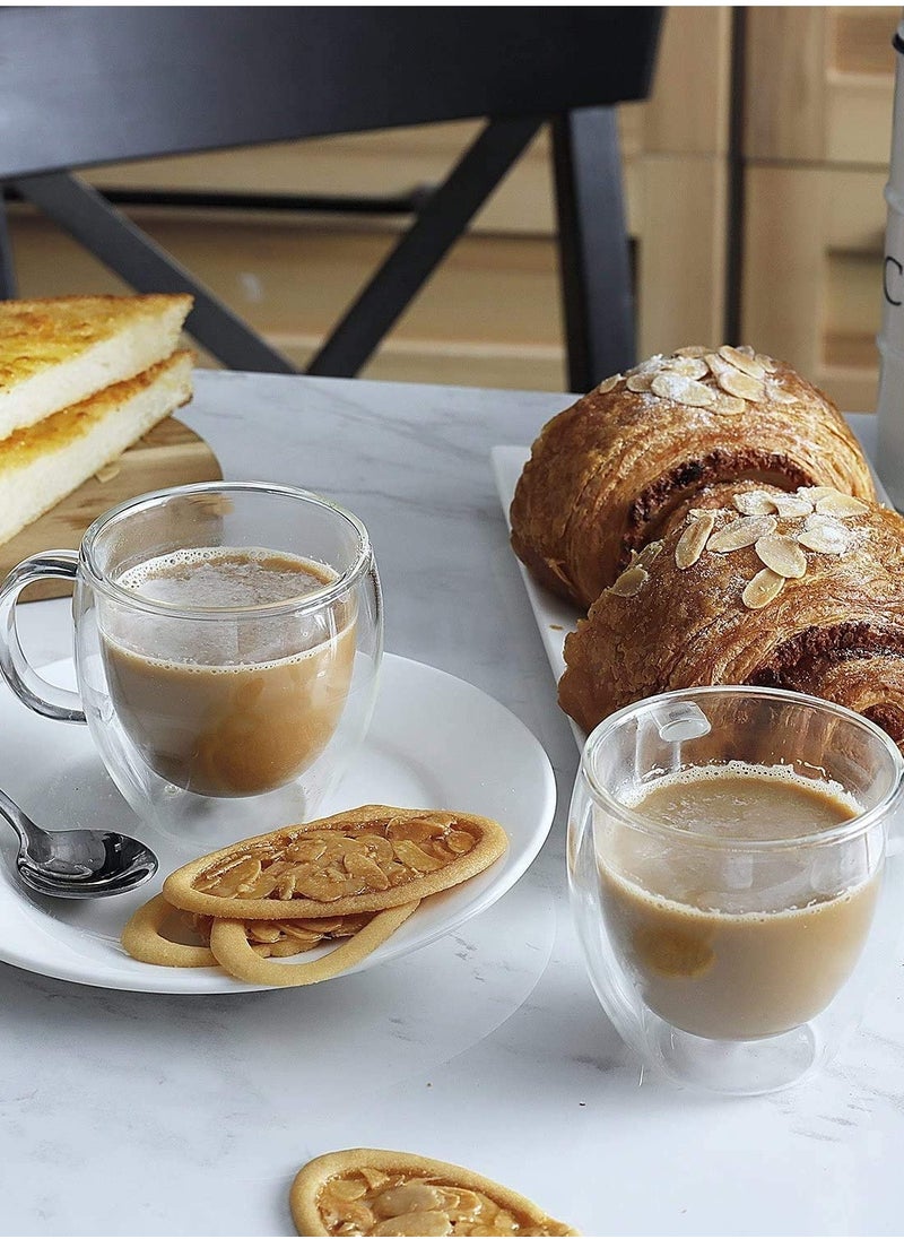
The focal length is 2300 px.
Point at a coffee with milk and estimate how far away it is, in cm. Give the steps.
Position in the image: (229, 666)
Opposite edges: (184, 552), (274, 787)
Apparent span = √((274 - 184)² + (787 - 552)²) = 252 px
Physical span ≈ 6.9 cm
Distance from the camera = focal length · physical span / apparent span = 2300 · 6.9 / 252 = 63.0 cm
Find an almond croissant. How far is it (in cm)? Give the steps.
Position in the image: (670, 459)
Opposite edges: (512, 523), (824, 397)
Apparent span = √((824 - 512)² + (523 - 397)²) = 336 px
Physical span ≈ 11.2 cm
Distance from the camera = focal length · physical span / apparent span = 2300 · 11.2 / 336 = 76.7 cm
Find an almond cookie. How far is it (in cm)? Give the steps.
Position in the image: (339, 864)
Opposite edges: (164, 893), (505, 837)
Apparent span = √((505 - 164)² + (893 - 837)²) = 346 px
Physical span ≈ 9.0 cm
Distance from the camera = focal length · physical span / apparent span = 2300 · 9.0 / 346 = 59.8 cm
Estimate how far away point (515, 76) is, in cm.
107.9
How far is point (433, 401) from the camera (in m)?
0.975
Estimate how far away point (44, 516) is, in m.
0.844
